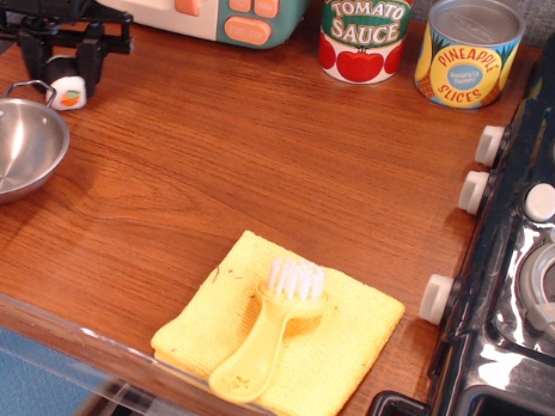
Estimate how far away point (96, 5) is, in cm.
52.7
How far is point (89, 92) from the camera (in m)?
0.549
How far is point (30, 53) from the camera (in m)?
0.530
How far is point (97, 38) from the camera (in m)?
0.520
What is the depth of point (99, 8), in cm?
52.3
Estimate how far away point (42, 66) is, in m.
0.542
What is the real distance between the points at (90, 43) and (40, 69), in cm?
4.7
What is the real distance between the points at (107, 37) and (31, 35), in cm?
5.4
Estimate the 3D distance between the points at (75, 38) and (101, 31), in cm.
2.0
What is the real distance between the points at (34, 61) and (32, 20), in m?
0.029
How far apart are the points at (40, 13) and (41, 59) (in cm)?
3.7
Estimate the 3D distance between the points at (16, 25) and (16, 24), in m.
0.002
